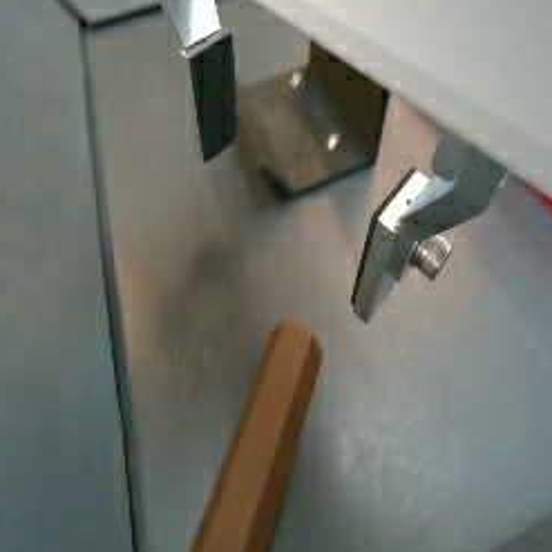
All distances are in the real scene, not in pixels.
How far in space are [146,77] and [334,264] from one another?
260 millimetres

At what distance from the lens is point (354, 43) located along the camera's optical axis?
74 millimetres

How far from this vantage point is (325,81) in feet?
1.08

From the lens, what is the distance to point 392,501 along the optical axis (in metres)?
0.18

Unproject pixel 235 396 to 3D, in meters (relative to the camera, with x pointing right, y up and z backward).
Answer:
(-0.025, -0.055, -0.212)

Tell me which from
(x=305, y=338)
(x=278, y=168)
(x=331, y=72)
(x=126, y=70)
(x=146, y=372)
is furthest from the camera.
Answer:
(x=126, y=70)

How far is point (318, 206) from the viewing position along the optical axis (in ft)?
0.91

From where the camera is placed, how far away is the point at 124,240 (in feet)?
0.88

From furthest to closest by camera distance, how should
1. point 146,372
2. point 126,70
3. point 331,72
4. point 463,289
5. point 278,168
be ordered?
point 126,70 → point 331,72 → point 278,168 → point 463,289 → point 146,372

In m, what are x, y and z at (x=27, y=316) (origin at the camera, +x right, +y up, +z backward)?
(-0.139, -0.017, -0.190)

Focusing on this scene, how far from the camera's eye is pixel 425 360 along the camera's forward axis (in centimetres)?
21.9

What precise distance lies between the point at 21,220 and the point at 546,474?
32.7cm

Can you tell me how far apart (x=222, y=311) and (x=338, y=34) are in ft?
0.59

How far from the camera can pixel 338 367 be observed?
0.22m

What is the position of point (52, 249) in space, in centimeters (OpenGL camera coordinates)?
(-14.6, 1.3, -22.3)

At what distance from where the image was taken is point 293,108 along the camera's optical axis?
1.056 feet

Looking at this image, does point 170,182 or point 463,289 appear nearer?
point 463,289

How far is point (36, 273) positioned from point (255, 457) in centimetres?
15.6

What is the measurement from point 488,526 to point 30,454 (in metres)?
0.23

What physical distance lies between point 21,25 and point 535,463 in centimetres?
48.1

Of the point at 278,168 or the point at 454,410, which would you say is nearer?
the point at 454,410

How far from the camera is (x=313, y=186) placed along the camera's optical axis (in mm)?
282
